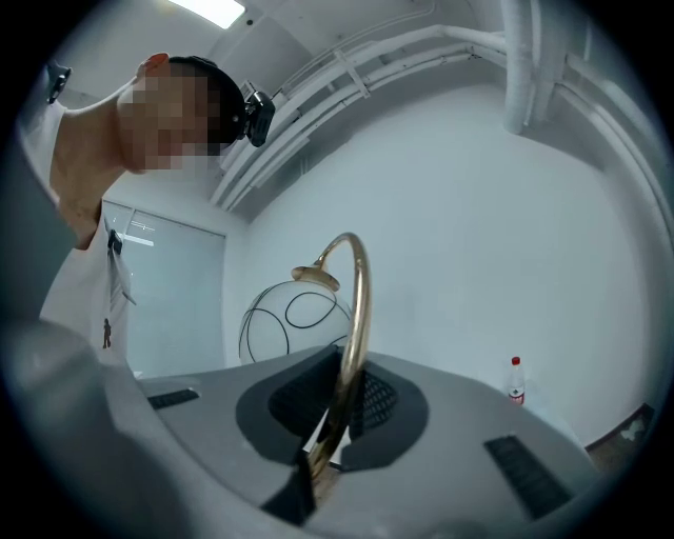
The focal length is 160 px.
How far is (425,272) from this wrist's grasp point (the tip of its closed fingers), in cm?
73.9

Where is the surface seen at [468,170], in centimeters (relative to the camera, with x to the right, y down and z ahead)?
(72.5, -53.3, 65.1)

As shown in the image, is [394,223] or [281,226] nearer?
[394,223]

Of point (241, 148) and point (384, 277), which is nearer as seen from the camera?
point (384, 277)

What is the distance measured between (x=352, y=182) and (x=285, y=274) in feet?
2.960

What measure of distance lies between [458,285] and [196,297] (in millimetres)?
2143

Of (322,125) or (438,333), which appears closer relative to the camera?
(438,333)

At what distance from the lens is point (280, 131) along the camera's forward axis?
1139 millimetres

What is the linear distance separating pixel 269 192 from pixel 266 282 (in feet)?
4.043

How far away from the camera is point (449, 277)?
2.098 ft

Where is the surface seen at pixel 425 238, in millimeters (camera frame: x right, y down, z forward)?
(446, -138, 735)

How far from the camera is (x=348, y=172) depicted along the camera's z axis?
1137 millimetres

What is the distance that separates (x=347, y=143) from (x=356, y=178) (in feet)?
1.600

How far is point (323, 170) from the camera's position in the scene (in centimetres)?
131.6

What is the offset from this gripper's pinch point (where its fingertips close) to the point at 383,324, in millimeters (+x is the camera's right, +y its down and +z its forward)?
(244, 250, 660)

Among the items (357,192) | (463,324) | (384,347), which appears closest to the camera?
(463,324)

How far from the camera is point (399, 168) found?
887 millimetres

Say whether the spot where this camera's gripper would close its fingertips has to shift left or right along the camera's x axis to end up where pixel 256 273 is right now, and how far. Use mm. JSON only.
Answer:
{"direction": "left", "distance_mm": 880}

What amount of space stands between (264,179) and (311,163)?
60.5 cm

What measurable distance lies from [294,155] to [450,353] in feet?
7.687

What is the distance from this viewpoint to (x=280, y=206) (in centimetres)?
160.8

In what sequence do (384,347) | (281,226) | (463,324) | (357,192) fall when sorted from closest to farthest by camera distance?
(463,324)
(384,347)
(357,192)
(281,226)

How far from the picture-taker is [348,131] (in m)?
1.260

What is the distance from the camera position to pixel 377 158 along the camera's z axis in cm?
100.3

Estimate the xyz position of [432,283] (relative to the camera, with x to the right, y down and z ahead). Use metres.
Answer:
(0.444, 0.085, 0.677)

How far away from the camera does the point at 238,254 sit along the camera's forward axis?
5.990ft

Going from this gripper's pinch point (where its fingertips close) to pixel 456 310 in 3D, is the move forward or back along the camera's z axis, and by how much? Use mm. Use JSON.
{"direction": "forward", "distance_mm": 486}
